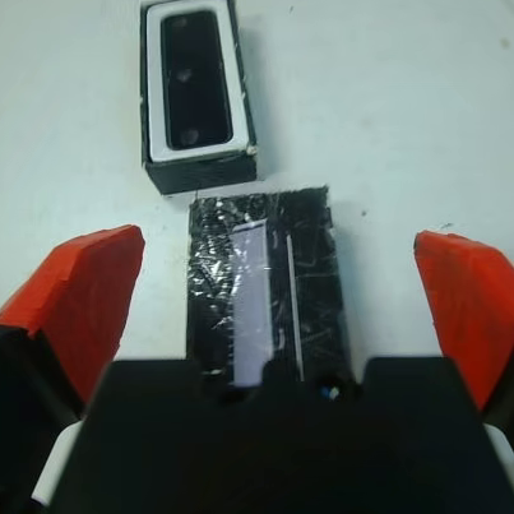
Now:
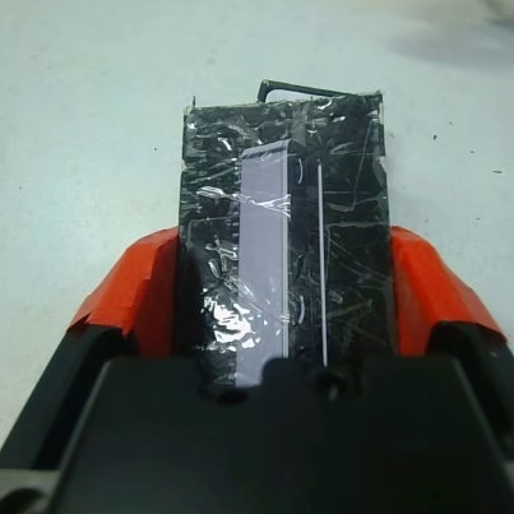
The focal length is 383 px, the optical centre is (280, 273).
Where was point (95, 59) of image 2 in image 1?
[24, 41]
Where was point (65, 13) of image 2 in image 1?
out of view
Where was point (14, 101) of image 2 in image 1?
out of view
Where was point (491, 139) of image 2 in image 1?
out of view
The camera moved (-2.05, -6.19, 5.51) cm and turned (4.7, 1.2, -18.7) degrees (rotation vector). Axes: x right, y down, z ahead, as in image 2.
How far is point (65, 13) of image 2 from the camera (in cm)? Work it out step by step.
In image 1: out of view, so can't triangulate
Estimated depth ≈ 20.0 cm
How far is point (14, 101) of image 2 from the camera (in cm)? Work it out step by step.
In image 1: out of view, so can't triangulate
Estimated depth ≈ 17.0 cm
